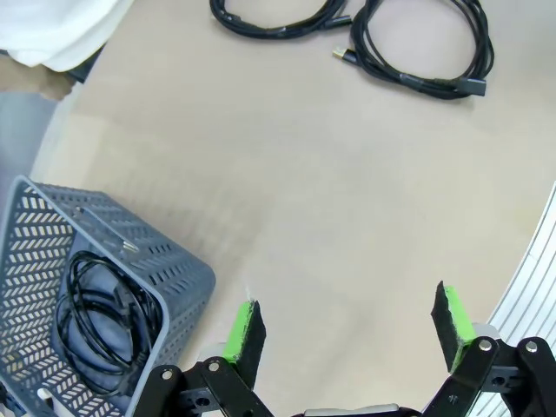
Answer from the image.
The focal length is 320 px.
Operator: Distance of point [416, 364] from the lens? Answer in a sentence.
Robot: The distance between the lens and point [416, 364] is 30.3 centimetres.
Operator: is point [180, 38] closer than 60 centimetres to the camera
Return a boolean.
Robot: true
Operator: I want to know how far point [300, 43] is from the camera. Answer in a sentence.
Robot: In camera coordinates, point [300, 43] has a depth of 31.2 centimetres.
